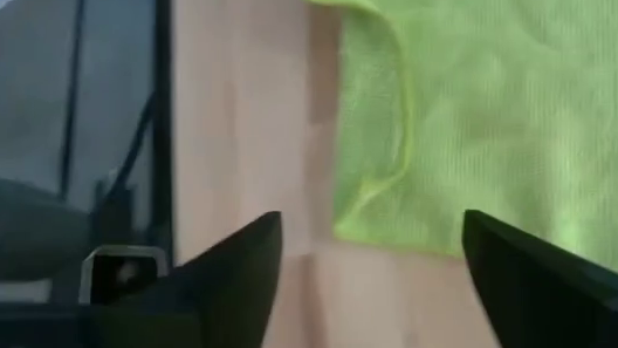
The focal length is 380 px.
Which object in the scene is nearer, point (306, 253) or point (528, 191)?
point (528, 191)

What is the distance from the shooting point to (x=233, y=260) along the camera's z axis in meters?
0.076

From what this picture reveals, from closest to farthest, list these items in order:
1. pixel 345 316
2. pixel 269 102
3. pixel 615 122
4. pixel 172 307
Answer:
1. pixel 172 307
2. pixel 615 122
3. pixel 345 316
4. pixel 269 102

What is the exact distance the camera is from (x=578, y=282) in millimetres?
61

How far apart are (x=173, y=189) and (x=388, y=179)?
0.138 m

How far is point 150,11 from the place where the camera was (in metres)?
0.299

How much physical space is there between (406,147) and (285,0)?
13.0 cm

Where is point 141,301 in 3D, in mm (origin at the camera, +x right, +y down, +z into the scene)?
(-26, 20, 63)

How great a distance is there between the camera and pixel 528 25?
0.542 feet

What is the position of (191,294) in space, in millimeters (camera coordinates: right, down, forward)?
(-19, 19, 63)

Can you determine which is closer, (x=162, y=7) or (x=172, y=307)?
(x=172, y=307)

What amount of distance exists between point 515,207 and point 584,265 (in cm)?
9.1

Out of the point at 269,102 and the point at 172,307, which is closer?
the point at 172,307

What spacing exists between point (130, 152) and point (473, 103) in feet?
0.729

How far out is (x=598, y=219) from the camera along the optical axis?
0.138m

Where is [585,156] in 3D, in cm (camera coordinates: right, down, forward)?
(11.2, -0.7, 14.4)

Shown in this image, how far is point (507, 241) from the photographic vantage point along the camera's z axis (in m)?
0.080

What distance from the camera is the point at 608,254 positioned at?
0.439ft

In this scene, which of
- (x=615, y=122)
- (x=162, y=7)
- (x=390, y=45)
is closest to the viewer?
(x=615, y=122)

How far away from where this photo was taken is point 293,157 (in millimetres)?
209

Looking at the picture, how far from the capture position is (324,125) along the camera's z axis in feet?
0.670

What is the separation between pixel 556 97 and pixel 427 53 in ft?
0.207

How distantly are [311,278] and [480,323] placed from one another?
0.078 meters
